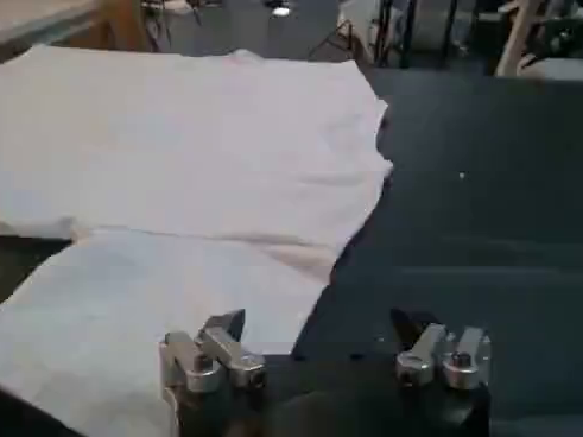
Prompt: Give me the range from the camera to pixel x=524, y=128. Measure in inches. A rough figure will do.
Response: 19

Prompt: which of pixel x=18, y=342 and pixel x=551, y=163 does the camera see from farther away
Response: pixel x=551, y=163

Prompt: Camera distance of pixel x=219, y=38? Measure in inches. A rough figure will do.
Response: 151

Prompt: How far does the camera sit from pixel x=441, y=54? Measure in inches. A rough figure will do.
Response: 136

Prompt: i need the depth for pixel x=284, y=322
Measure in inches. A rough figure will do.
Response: 10

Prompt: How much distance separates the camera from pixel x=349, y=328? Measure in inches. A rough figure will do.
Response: 10

